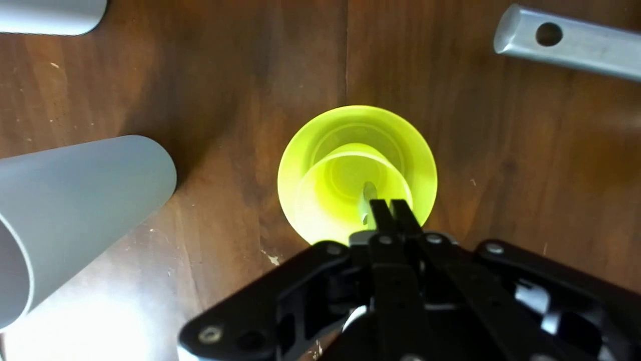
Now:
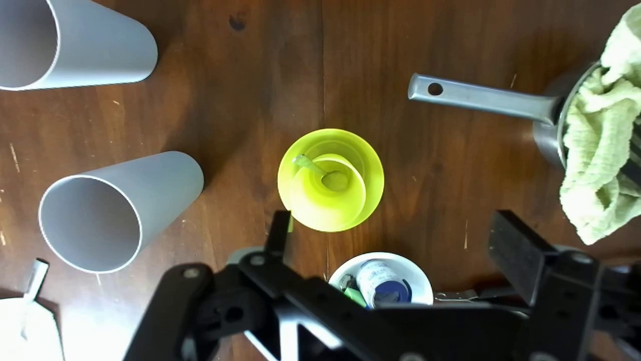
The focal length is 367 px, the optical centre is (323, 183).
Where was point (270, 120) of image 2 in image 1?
[268, 93]
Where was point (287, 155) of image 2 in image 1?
[292, 144]
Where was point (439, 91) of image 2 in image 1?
[556, 39]
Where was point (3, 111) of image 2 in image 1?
out of view
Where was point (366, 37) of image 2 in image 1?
out of view
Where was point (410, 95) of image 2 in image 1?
[500, 47]
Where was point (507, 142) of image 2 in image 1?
[619, 131]
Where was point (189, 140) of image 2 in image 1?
[155, 120]
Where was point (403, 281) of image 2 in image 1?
hidden
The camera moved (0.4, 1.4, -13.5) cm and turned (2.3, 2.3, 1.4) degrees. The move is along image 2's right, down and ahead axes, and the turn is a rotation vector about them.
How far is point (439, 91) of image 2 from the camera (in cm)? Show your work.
Same point in image 1: (556, 39)
Lens distortion: small
With the camera's turn undone = (556, 39) rotated by (-2.3, -2.3, -1.4) degrees = (529, 54)
Disparity in x = 529 − 439 = 90 px
Pixels from centre = 529 − 323 = 206 px
Depth = (focal length × move right − pixels from centre × move ahead) / disparity = (367 × 0.4 − 206 × (-13.5)) / 90 = (146.8 − (-2781)) / 90 = 2927.8 / 90 = 32.5 cm
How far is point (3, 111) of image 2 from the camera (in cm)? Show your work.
Same point in image 1: out of view, so can't triangulate
Depth by eye ≈ 46.0 cm
